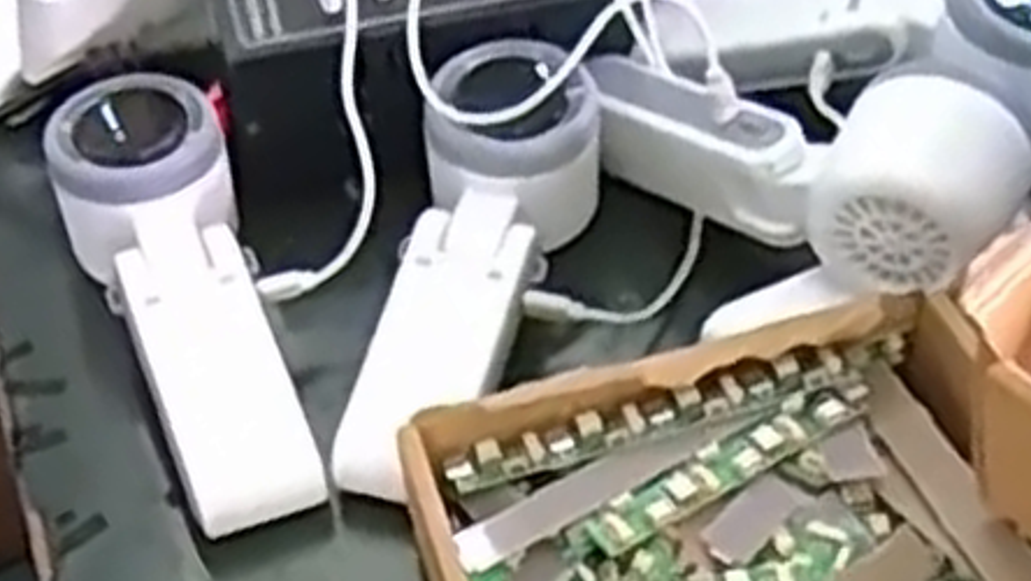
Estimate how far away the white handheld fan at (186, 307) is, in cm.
52.6
